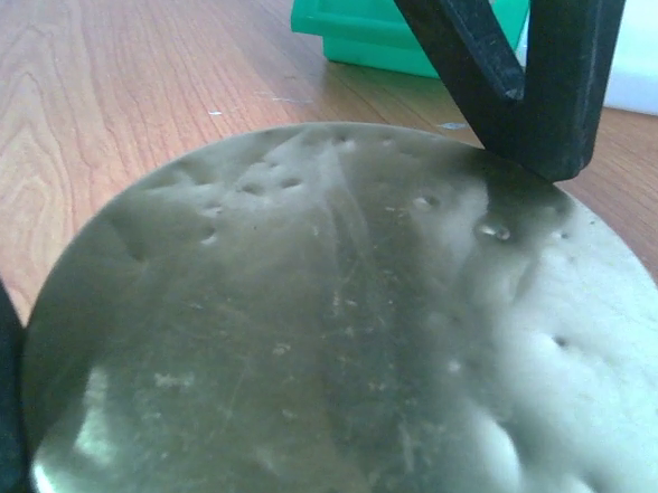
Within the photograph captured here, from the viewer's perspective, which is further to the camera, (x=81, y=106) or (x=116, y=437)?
(x=81, y=106)

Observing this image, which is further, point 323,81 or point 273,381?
point 323,81

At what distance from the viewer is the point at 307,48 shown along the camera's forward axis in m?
0.291

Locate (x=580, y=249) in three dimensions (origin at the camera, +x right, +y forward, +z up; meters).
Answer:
(0.036, 0.062, 0.000)

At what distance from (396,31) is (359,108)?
4.3cm

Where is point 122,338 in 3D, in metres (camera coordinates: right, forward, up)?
(-0.024, 0.052, -0.011)

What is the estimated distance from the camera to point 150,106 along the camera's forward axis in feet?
0.761

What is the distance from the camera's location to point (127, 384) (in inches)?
1.88

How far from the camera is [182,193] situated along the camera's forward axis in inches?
2.81

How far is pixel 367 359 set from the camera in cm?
5.0

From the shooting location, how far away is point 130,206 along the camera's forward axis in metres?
0.069

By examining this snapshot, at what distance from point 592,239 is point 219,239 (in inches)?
2.16

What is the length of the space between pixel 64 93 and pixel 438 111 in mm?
204

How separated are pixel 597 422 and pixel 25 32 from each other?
395 mm

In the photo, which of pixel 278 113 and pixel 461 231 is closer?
pixel 461 231

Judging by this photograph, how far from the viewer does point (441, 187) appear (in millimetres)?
73

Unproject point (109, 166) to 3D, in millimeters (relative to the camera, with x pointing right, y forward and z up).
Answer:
(-96, 193, 35)

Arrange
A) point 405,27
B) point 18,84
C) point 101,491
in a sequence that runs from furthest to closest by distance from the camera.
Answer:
1. point 18,84
2. point 405,27
3. point 101,491

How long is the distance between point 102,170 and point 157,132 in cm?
3.5

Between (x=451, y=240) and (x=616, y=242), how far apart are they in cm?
2.4

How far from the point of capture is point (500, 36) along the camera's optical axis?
0.079m

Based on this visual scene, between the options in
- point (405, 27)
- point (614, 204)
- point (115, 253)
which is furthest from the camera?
point (405, 27)

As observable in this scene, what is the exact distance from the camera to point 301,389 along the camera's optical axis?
0.155 ft
